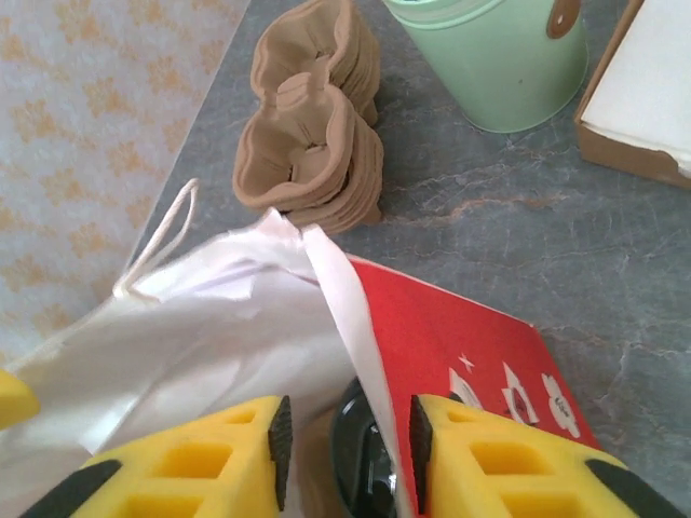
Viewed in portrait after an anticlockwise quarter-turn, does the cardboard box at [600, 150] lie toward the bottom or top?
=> top
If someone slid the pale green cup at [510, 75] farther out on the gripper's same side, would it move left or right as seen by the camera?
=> right
